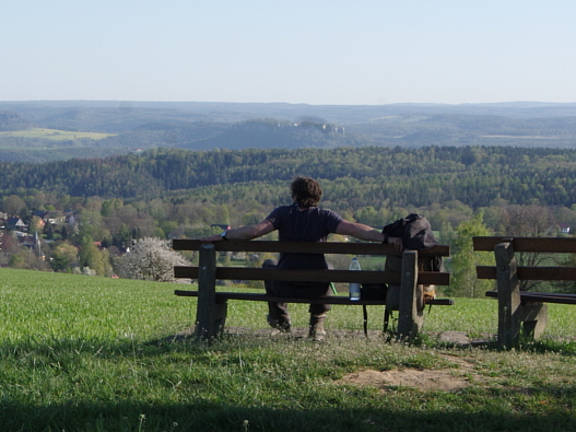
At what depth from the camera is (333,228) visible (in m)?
10.4

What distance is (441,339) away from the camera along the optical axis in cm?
1031

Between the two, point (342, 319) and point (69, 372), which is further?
point (342, 319)

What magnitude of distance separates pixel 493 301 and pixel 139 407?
116ft

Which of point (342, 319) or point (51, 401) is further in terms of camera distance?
point (342, 319)

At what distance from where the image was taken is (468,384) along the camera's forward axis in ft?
25.8

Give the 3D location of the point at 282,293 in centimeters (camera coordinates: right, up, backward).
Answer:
(-7, -84, -1024)

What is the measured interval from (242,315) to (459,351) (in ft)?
34.2

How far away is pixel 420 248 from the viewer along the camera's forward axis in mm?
10016

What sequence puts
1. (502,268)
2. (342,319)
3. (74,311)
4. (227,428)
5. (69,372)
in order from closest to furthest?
1. (227,428)
2. (69,372)
3. (502,268)
4. (342,319)
5. (74,311)

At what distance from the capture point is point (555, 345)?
34.1 ft

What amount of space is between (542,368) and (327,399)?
238cm

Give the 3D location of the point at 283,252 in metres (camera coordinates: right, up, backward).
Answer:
(-0.06, -0.39, -9.98)

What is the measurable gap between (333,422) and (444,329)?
18.5 ft

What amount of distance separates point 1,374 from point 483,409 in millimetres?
3964

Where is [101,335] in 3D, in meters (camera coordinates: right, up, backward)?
(-2.37, -1.52, -11.75)

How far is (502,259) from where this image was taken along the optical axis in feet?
33.4

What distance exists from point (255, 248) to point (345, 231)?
4.49 feet

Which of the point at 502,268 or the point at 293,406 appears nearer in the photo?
the point at 293,406

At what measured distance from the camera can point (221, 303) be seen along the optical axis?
32.4ft

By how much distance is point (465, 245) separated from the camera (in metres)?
76.1

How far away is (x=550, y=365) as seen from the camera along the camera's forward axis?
874 centimetres

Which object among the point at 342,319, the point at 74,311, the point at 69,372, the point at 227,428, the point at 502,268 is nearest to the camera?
the point at 227,428
